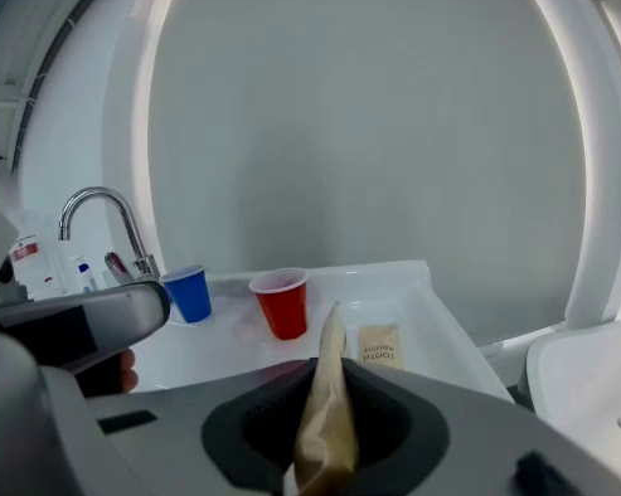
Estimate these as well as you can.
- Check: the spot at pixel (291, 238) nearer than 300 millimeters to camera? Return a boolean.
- false
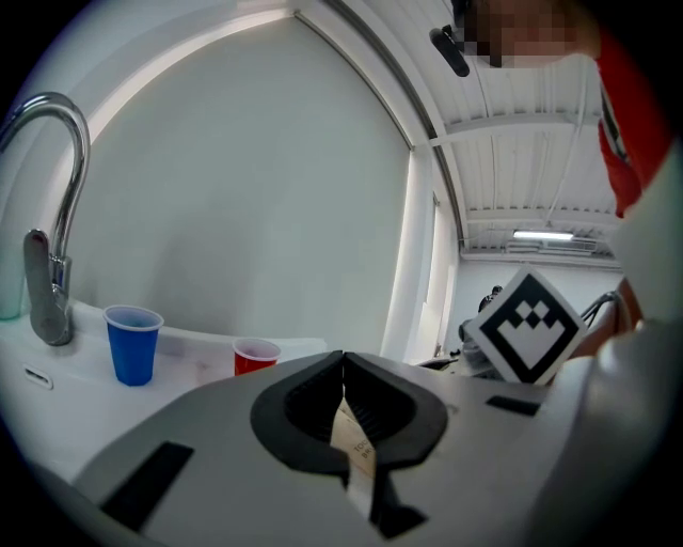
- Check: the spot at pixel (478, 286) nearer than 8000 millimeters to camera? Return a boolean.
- true
